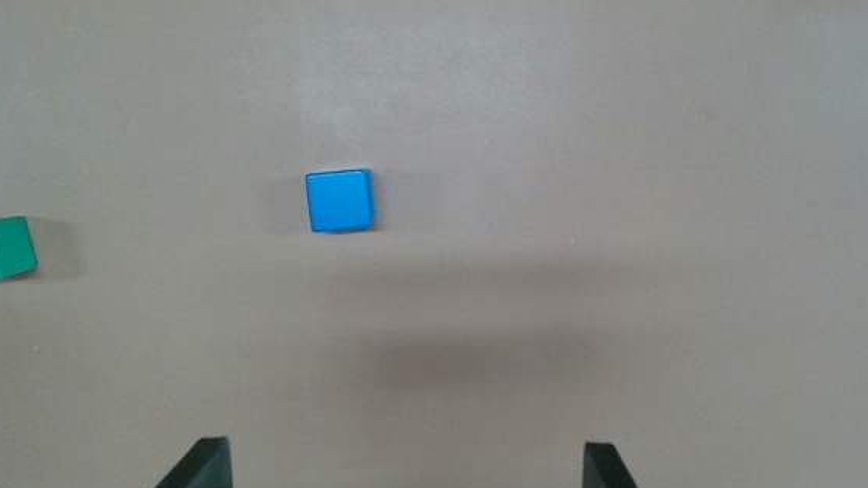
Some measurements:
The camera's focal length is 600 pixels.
So if I just push forward from here, do I pass within 42 mm of the blue block seen at (340, 195)?
Options: No | Yes
No
Distance the end effector must still advance to come level with the blue block seen at (340, 195)?
Options: 722 mm | 353 mm
353 mm
